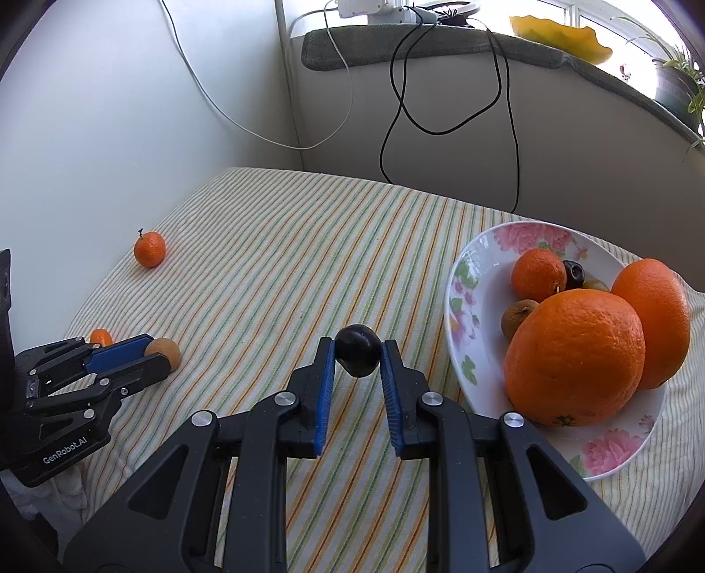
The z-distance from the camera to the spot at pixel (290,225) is 237 mm.
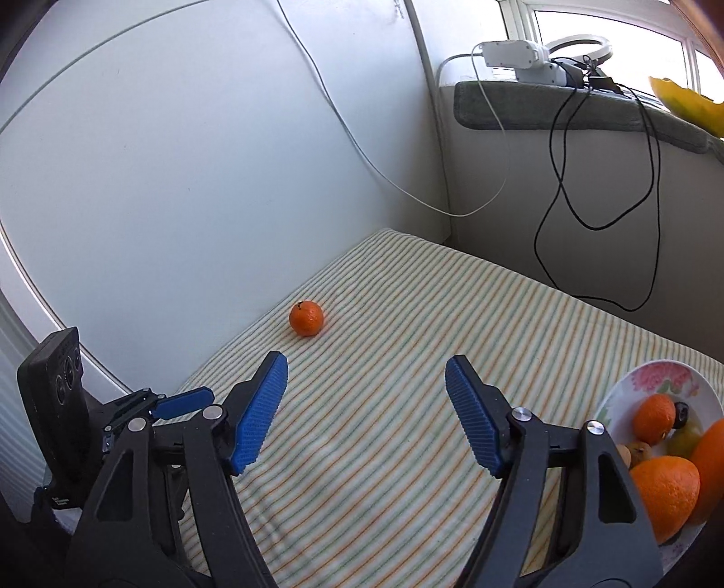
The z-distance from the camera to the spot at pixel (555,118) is 255 mm.
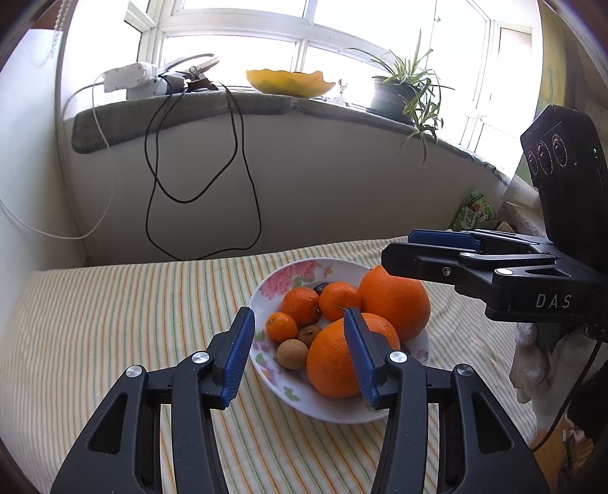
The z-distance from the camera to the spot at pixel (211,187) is 407 mm.
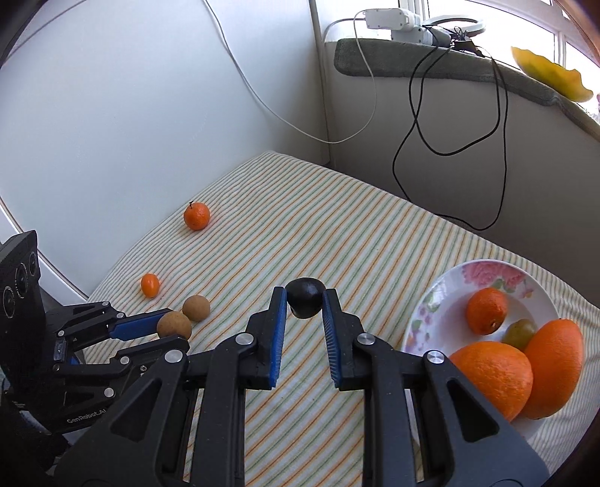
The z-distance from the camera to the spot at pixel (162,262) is 259 mm.
